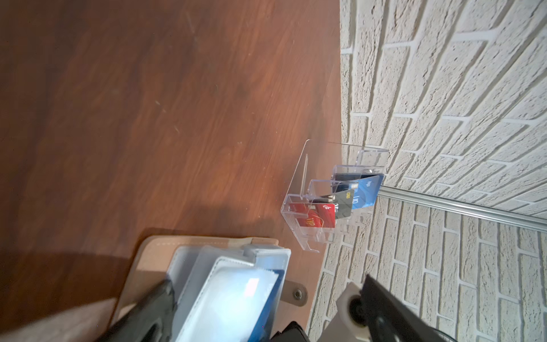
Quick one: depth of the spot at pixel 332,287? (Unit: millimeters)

748 millimeters

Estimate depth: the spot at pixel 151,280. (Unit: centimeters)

8.9 centimeters

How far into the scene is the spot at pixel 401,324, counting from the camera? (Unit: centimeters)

6.6 centimeters

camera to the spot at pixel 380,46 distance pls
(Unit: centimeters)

34.8 centimeters

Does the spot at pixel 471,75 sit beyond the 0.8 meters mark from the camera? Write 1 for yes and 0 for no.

0

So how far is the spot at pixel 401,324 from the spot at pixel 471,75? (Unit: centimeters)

46.9 centimeters

